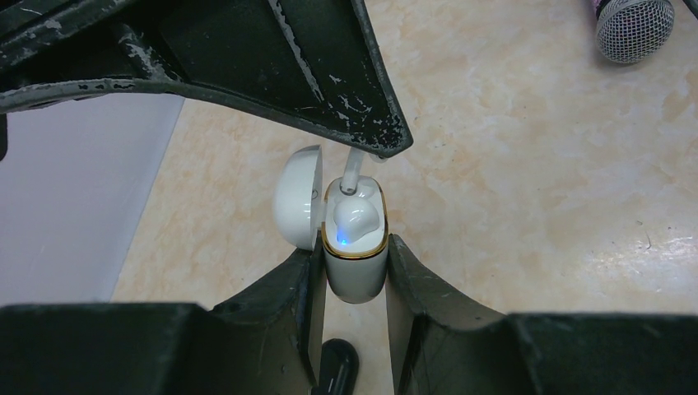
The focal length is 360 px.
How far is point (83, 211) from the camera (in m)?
0.522
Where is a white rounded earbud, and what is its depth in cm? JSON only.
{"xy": [357, 218], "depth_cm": 11.6}
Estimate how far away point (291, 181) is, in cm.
11.5
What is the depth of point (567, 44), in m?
0.344
